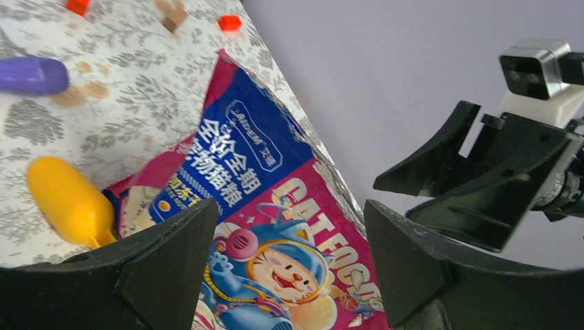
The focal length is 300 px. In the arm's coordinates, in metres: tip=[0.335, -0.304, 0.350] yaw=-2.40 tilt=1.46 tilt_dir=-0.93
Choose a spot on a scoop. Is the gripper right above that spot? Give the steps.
Scoop: pixel (74, 204)
Going straight down, the gripper lands at: (102, 287)
Error right in the image ≈ -0.064 m
Error up in the image ≈ 0.079 m
Image right, in the arm's axes = (cos(yaw), sin(yaw)) = (cos(-2.40), sin(-2.40)) = (-0.737, -0.675)
Image up, in the arm's axes = (-sin(yaw), cos(yaw)) = (0.675, -0.737)
Move = error right × image right + error up × image up = -0.064 × (-0.737, -0.675) + 0.079 × (0.675, -0.737) = (0.100, -0.015) m
Goal = tip + move = (0.335, -0.304) + (0.100, -0.015) = (0.435, -0.319) m
Distance to move = √(0.100² + (-0.015)²) = 0.101 m
Lined up (within 0.02 m)? 0.101 ≥ 0.02, so no
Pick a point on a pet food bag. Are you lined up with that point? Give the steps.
Pet food bag: pixel (290, 280)
Going straight down, the gripper lands at: (102, 287)
Error right in the image ≈ 0.121 m
Error up in the image ≈ -0.001 m
Image right, in the arm's axes = (cos(yaw), sin(yaw)) = (cos(-2.40), sin(-2.40)) = (-0.737, -0.675)
Image up, in the arm's axes = (-sin(yaw), cos(yaw)) = (0.675, -0.737)
Move = error right × image right + error up × image up = 0.121 × (-0.737, -0.675) + (-0.001) × (0.675, -0.737) = (-0.090, -0.081) m
Goal = tip + move = (0.335, -0.304) + (-0.090, -0.081) = (0.245, -0.385) m
Distance to move = √((-0.090)² + (-0.081)²) = 0.121 m
Lined up (within 0.02 m)? 0.121 ≥ 0.02, so no
